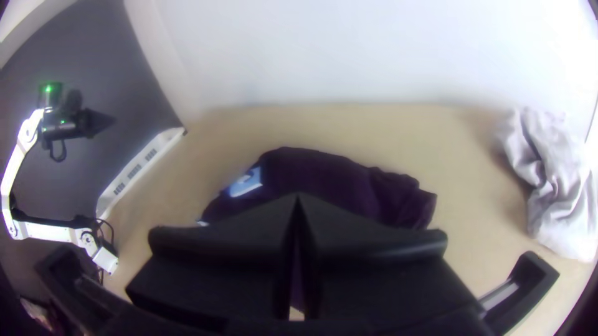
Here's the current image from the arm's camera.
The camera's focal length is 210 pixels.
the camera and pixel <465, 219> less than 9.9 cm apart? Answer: no
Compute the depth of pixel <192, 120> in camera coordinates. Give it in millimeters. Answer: It's about 1429 mm away.
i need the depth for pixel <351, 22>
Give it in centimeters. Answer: It's 49.0 cm away.
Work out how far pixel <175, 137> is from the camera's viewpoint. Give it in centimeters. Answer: Maybe 75.4 cm.
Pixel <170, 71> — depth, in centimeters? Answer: It's roughly 117.0 cm from the lens.
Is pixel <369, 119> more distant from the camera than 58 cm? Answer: no
